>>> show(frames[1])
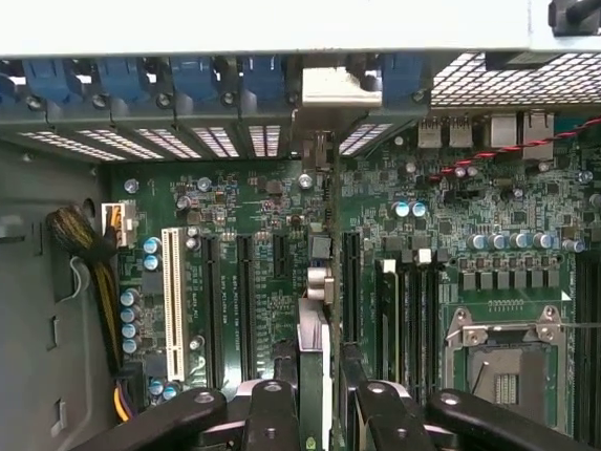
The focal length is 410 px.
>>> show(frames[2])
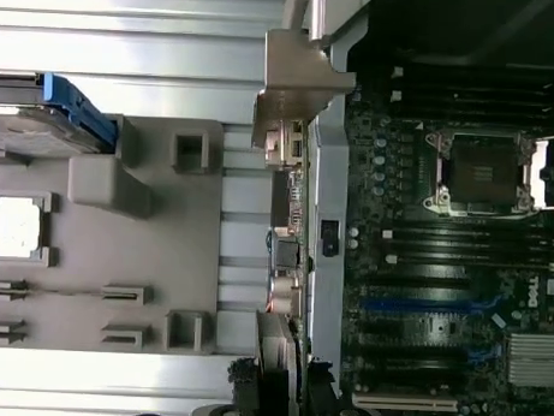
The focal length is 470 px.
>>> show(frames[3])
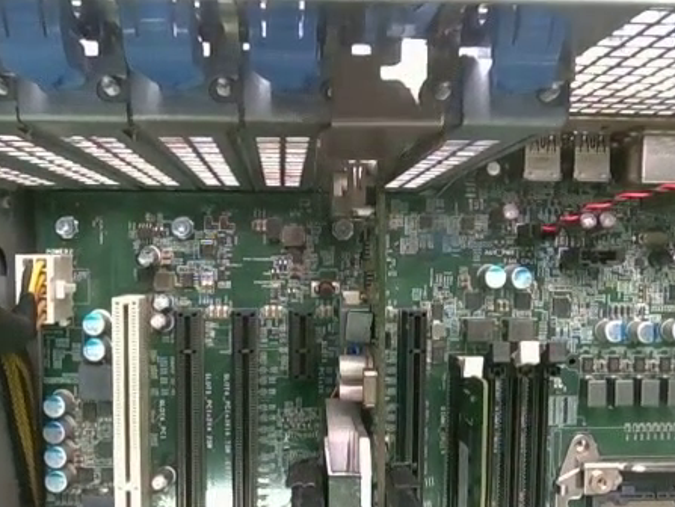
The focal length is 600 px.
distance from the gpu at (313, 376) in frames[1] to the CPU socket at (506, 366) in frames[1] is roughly 173mm
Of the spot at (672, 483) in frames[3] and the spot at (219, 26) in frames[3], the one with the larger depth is the spot at (672, 483) in frames[3].
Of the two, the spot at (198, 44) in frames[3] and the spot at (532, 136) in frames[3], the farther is the spot at (532, 136) in frames[3].
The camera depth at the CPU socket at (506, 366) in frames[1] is 251mm.
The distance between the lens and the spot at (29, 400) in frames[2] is 392mm.
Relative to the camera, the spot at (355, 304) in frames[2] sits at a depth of 401mm.
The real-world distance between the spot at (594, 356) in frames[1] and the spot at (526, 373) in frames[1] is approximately 45mm.
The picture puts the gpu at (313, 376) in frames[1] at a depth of 132mm.
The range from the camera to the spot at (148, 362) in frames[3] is 211mm.
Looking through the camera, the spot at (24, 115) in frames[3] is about 107mm away.
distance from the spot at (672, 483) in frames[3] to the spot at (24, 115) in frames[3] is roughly 250mm
